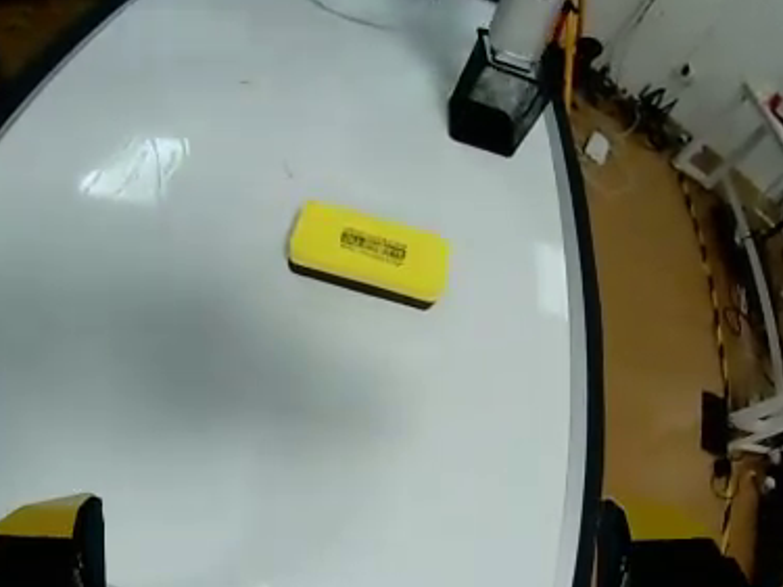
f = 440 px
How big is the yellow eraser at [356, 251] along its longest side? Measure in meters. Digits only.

0.109

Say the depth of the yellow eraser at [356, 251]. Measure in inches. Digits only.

11.6

